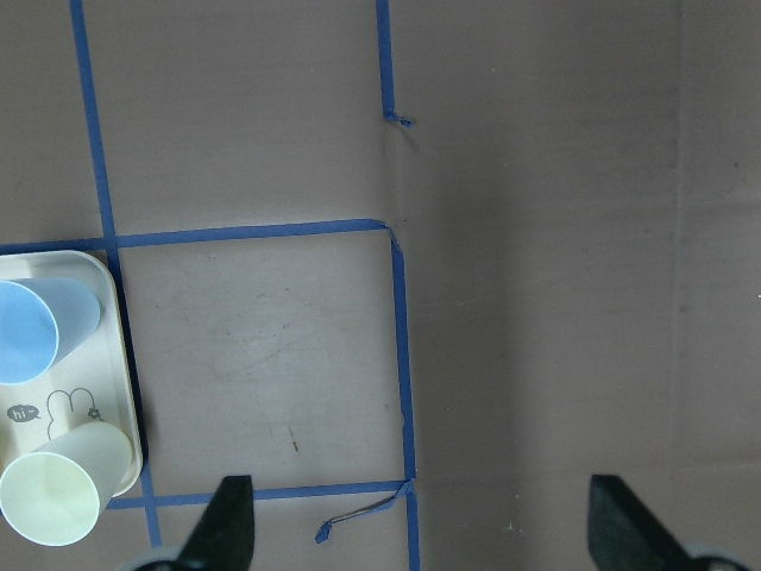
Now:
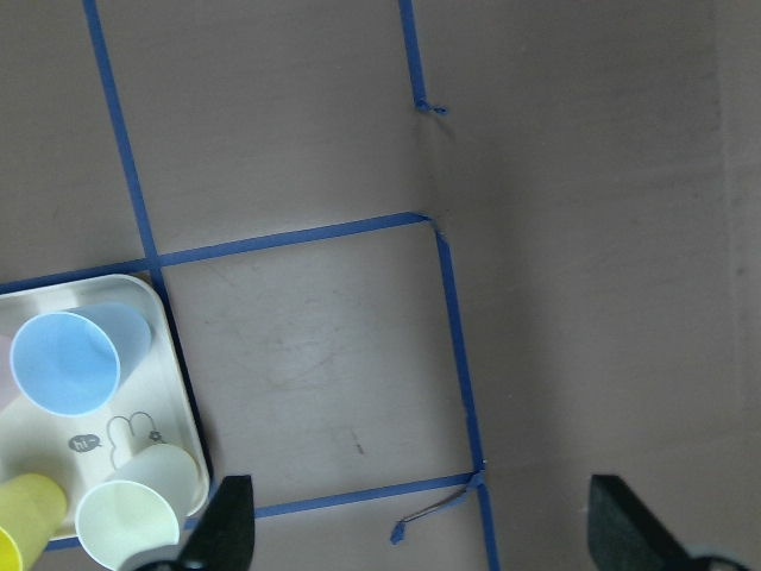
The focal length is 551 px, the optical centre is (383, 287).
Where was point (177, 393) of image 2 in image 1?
[120, 373]
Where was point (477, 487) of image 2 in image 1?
[406, 495]
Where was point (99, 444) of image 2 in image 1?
[37, 416]
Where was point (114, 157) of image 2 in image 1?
[82, 134]
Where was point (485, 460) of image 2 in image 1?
[417, 470]
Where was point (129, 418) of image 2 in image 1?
[69, 393]
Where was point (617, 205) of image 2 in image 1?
[569, 233]
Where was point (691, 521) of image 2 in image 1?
hidden
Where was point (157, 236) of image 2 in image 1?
[117, 217]
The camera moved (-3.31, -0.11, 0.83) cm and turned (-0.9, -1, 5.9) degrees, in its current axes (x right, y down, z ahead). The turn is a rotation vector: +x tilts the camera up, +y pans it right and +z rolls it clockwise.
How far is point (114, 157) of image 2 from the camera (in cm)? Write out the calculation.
Same point in image 1: (82, 134)
Lens distortion: small
Without the rotation = (82, 134) rotated by (0.9, 1, -5.9) degrees = (79, 157)
Parallax in x = 79 - 114 = -35 px
Pixels from centre = 79 - 383 = -304 px
Depth = (focal length × move right - pixels from centre × move ahead) / parallax = (551 × (-3.31) - (-304) × 0.83) / (-35) = (-1823.81 - (-252.32)) / (-35) = -1571.49 / (-35) = 44.9 cm
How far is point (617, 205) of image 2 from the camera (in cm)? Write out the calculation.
Same point in image 1: (569, 233)
Lens distortion: small
Without the rotation = (569, 233) rotated by (0.9, 1, -5.9) degrees = (573, 204)
Parallax in x = 573 - 617 = -44 px
Pixels from centre = 573 - 383 = 190 px
Depth = (focal length × move right - pixels from centre × move ahead) / parallax = (551 × (-3.31) - 190 × 0.83) / (-44) = (-1823.81 - 157.7) / (-44) = -1981.51 / (-44) = 45.0 cm
